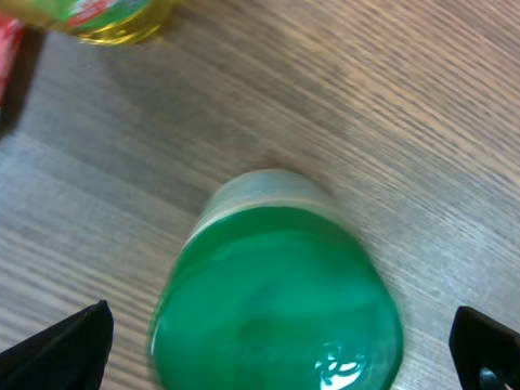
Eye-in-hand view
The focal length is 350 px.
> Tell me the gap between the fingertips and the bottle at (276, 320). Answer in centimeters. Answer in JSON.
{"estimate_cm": 1.3}
